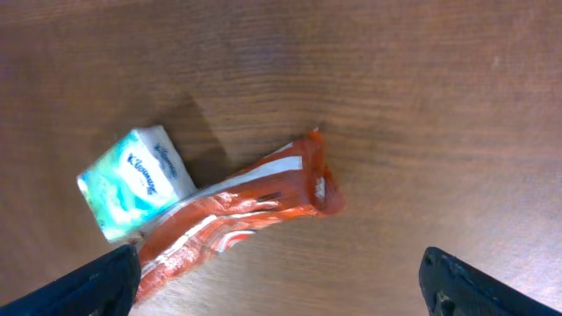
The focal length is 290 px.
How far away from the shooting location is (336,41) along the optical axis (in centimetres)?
15.4

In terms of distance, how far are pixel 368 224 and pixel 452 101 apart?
0.080m

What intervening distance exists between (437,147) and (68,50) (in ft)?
0.870

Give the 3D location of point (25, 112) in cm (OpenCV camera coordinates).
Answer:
(-22.0, -3.9, 24.6)

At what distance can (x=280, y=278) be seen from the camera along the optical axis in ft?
0.641

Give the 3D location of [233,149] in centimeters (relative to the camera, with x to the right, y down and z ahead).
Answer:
(-3.0, -0.5, 18.8)

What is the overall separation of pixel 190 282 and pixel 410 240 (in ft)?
0.543

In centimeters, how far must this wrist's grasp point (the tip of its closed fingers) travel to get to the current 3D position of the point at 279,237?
9.6

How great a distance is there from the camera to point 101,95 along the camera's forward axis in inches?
8.44

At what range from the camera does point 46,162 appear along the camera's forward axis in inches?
9.84

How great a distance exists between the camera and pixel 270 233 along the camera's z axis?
7.51 inches

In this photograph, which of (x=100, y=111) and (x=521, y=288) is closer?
(x=521, y=288)

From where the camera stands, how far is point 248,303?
209mm

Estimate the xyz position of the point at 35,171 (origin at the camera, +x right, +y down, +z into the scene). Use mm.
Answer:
(-222, 13, 257)

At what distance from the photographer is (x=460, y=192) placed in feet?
0.488

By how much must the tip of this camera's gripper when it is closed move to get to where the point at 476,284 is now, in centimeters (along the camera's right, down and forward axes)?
(4.9, -0.4, -2.6)

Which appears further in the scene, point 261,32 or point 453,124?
point 261,32

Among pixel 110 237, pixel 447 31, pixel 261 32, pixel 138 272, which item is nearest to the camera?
pixel 138 272

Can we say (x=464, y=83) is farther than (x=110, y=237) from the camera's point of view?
No

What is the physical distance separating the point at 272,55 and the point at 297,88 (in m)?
0.024

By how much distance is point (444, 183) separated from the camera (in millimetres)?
150

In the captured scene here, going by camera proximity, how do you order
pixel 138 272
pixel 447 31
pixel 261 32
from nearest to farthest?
pixel 138 272
pixel 447 31
pixel 261 32

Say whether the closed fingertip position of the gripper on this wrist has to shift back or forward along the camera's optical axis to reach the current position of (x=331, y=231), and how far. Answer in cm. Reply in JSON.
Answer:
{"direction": "forward", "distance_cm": 8.2}

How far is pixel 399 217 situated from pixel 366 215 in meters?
0.018

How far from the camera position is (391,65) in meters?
0.147

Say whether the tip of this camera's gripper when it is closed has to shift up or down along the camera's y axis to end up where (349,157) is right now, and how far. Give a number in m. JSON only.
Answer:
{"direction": "up", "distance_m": 0.035}

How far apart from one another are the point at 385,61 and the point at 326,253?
0.119 metres
